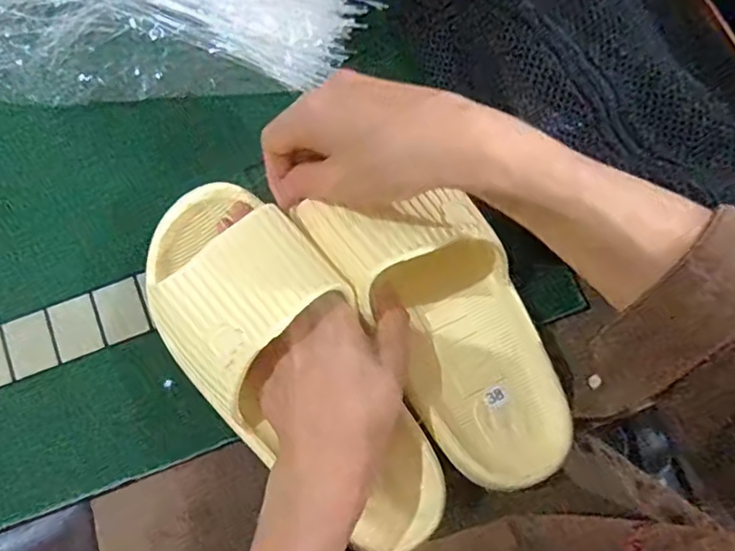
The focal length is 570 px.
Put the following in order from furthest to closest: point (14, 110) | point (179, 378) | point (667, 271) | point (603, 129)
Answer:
point (603, 129)
point (14, 110)
point (179, 378)
point (667, 271)

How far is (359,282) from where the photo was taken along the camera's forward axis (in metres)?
0.312

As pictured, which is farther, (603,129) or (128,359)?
(603,129)

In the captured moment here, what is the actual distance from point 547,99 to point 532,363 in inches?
8.54

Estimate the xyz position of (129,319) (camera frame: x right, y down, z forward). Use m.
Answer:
(-0.154, 0.028, 0.346)

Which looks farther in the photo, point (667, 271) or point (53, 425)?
point (53, 425)

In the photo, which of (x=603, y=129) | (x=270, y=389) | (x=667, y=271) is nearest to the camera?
(x=667, y=271)

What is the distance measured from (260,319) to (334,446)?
7.5cm

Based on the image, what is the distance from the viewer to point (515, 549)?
295 millimetres

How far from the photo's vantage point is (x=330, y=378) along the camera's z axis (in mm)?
289

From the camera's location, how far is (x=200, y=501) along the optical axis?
326 mm

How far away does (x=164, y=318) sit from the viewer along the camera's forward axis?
32.4cm

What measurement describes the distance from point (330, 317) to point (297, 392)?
4.4 cm

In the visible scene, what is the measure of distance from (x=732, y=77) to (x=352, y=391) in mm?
313

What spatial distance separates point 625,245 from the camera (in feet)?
0.877

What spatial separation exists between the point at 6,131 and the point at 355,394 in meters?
0.313

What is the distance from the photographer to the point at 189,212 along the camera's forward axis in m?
0.347

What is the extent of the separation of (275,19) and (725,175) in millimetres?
309

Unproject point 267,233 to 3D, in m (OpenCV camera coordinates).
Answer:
(-0.058, -0.023, 0.319)

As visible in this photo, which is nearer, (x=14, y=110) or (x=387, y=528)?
(x=387, y=528)

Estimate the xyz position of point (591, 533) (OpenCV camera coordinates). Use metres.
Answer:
(0.103, 0.123, 0.280)

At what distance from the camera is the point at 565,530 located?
11.24 inches

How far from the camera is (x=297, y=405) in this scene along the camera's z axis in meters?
0.288
